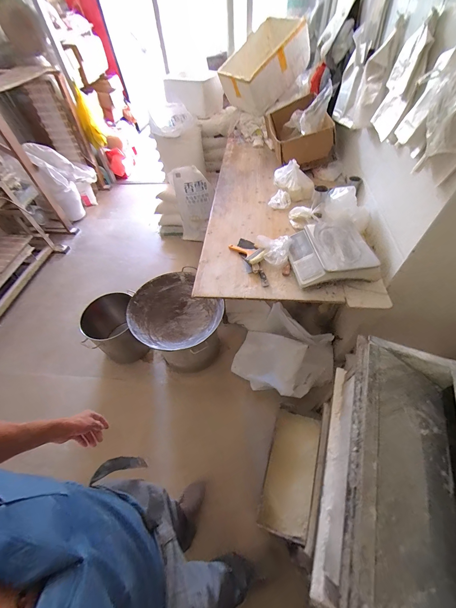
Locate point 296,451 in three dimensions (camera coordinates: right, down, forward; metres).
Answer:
(0.337, 0.728, 1.206)

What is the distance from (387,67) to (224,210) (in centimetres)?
96.5

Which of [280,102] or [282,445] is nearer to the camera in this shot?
[282,445]

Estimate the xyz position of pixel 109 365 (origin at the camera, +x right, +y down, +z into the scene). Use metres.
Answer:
(-0.803, 0.419, 1.655)

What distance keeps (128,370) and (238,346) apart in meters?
0.768

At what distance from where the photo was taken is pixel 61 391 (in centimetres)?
160.3

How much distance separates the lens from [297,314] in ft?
6.053

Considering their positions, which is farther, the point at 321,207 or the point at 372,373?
the point at 321,207

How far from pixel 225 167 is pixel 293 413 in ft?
5.730

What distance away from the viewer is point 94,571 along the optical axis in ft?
0.754

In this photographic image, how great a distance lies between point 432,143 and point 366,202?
51.4cm

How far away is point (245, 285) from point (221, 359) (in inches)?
31.60

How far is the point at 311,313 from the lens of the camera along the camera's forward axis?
1.779 m

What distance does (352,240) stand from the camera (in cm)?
114.1

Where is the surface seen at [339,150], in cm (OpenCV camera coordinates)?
(74.4, -101.9, 162.8)

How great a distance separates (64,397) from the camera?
1589mm

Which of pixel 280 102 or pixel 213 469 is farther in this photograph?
pixel 280 102

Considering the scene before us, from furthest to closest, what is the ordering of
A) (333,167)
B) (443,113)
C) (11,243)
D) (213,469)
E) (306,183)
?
(11,243)
(333,167)
(306,183)
(213,469)
(443,113)

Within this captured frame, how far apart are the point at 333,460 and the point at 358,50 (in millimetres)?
2036

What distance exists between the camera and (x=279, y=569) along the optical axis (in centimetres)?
105.9

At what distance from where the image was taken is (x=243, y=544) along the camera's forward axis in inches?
40.04

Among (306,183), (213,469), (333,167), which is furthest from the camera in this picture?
(333,167)

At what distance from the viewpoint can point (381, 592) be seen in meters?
0.457
